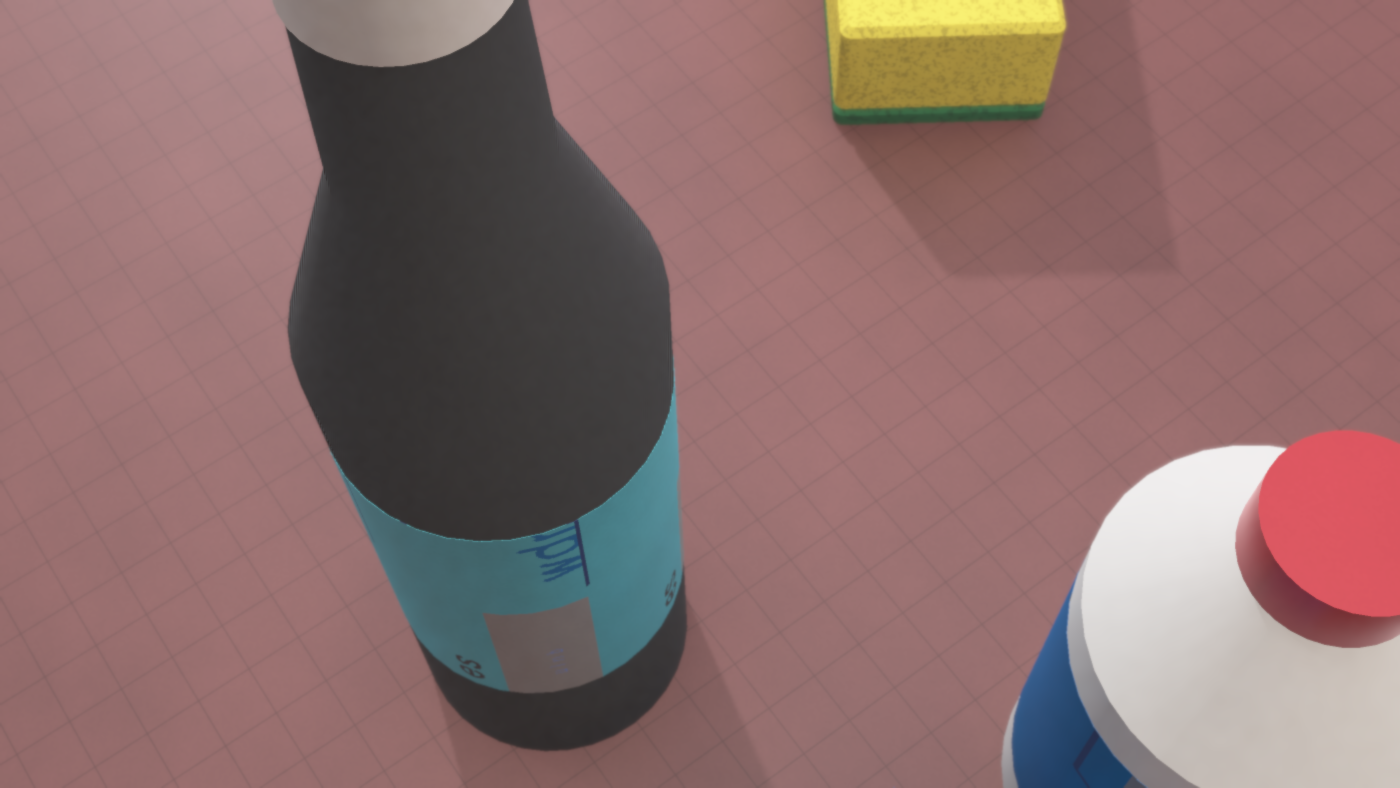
Calculate the distance from the spot at pixel [1166, 458] to the spot at pixel [1259, 459]. I need it in mm. Number only.
117
Give me the range from the camera to the spot at pixel [1268, 274]. I need it in mm. Number only.
428
Could you check which is nearer to the camera, the spot at pixel [1325, 514] or the spot at pixel [393, 566]?
spot at pixel [1325, 514]
Estimate how far the spot at pixel [506, 155] lies from the spot at pixel [1268, 274] in the physical scene. I need it in mm. Number only.
274
